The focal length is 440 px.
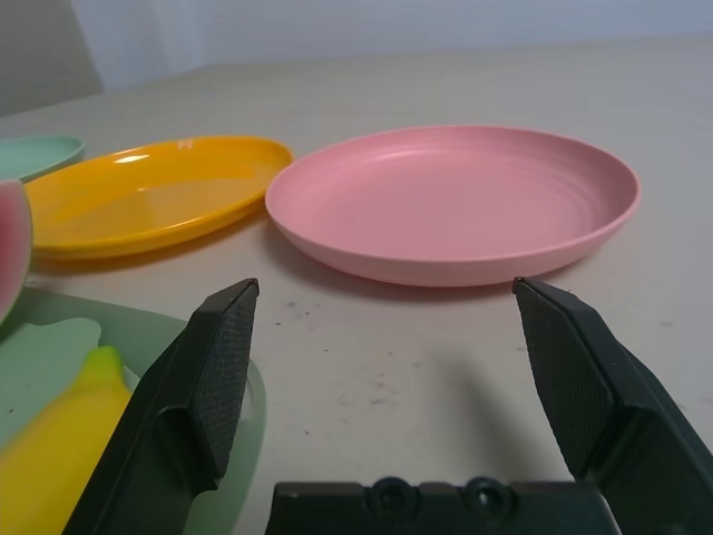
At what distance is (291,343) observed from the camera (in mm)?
188

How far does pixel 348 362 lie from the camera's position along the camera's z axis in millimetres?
175

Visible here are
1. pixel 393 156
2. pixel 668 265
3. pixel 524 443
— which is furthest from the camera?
pixel 393 156

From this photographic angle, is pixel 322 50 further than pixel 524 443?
Yes

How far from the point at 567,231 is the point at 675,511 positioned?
0.182 meters

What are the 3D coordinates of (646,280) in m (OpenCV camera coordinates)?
(0.137, 0.006, 0.201)

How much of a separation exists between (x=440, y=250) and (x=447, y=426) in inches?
3.93

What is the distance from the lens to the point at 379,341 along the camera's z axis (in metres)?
0.185

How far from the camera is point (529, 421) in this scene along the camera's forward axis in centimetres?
14.5

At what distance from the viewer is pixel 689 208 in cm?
25.2

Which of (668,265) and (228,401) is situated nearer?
(228,401)

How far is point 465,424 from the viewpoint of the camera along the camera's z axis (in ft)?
0.481

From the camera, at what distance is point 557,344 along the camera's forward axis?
10.0 centimetres

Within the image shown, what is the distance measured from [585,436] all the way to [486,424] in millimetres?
64

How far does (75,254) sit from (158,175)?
0.457 ft

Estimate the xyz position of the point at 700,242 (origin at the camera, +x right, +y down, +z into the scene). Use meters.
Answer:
(0.180, -0.013, 0.224)

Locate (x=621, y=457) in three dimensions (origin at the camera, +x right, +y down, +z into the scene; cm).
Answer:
(4.9, 3.4, 7.8)

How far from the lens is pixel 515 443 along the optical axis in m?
0.139

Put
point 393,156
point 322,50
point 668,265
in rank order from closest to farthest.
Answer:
point 668,265 < point 393,156 < point 322,50

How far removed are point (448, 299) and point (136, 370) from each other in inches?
5.40

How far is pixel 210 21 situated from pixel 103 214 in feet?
2.461

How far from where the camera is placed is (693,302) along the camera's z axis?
18.5cm
